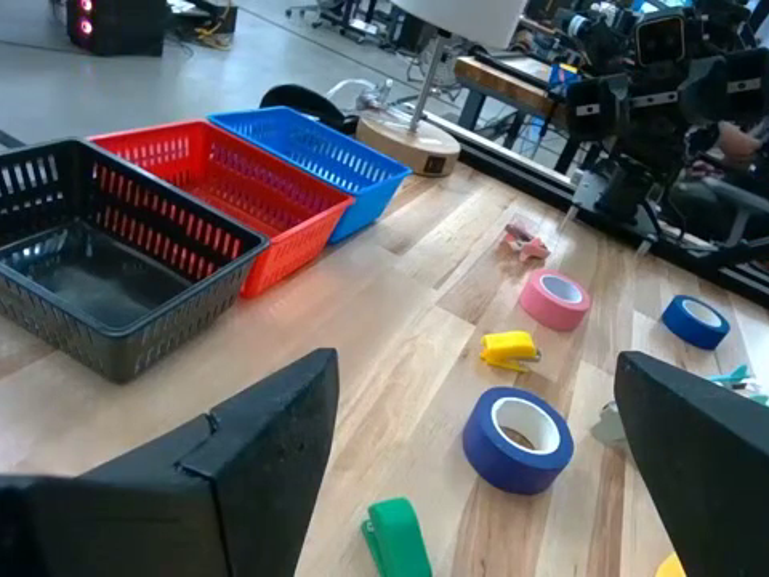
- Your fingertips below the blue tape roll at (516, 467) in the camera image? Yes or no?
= No
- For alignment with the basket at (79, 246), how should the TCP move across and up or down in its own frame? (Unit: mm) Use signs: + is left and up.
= 244, -31
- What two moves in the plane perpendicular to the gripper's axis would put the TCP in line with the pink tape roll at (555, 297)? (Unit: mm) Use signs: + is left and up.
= -96, -104
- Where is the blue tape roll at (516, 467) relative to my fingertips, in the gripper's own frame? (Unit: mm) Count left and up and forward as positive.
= -35, -132, 139
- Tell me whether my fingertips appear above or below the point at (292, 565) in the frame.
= Above
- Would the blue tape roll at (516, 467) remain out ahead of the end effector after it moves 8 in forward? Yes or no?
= No
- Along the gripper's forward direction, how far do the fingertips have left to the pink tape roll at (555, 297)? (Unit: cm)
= 33.2
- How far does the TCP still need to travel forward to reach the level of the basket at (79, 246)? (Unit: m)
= 0.232
